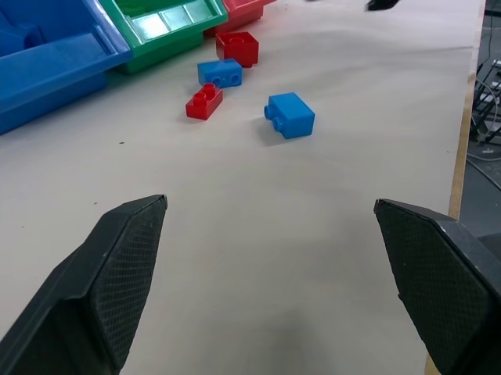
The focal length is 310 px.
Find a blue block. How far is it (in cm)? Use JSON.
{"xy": [293, 119], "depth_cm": 19.5}
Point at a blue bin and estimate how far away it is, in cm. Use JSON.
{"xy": [59, 44], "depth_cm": 19.7}
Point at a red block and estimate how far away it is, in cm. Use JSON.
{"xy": [206, 101], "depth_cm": 22.1}
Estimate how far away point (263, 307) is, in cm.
11.7
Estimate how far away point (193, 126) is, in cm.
21.6
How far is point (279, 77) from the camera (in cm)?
27.5
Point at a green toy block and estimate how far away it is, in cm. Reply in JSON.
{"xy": [160, 29], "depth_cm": 25.4}
